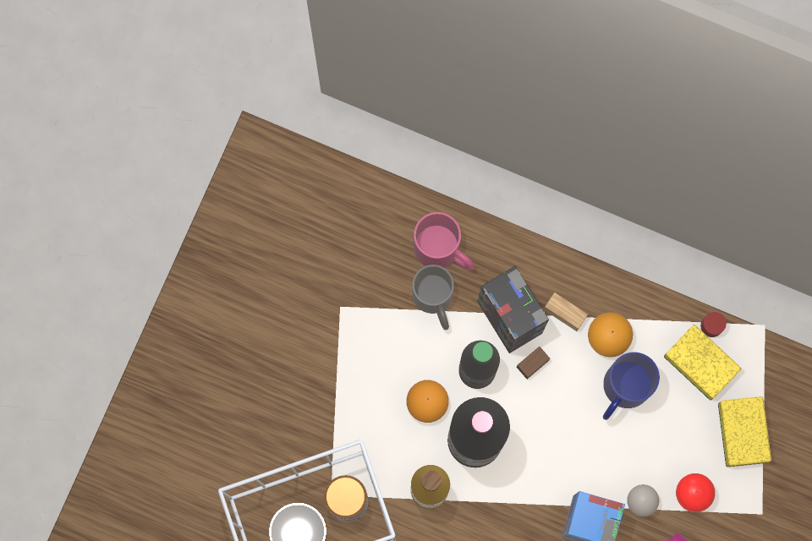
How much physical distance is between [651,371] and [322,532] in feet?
1.896

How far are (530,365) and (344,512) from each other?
388 millimetres

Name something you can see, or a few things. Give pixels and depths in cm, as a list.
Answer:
- block (565, 312): 326.6 cm

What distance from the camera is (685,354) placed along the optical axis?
10.675 feet

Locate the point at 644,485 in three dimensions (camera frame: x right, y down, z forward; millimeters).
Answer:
(376, 339, 3217)

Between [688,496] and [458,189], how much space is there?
1.162 metres

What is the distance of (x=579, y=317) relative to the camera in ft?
10.712

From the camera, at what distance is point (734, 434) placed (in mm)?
3231

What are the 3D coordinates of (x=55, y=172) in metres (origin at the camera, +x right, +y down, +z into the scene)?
(-0.718, -0.200, 4.188)

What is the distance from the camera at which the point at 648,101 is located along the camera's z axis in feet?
10.879

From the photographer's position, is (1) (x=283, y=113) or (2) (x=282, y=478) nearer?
(2) (x=282, y=478)

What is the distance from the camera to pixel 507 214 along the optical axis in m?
4.174

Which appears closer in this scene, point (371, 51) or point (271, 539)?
point (271, 539)

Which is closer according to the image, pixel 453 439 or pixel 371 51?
pixel 453 439

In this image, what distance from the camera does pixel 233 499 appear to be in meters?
3.243

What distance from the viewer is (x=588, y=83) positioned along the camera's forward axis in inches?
132.30

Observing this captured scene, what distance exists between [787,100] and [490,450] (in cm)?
67.9

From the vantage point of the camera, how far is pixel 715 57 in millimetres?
2971
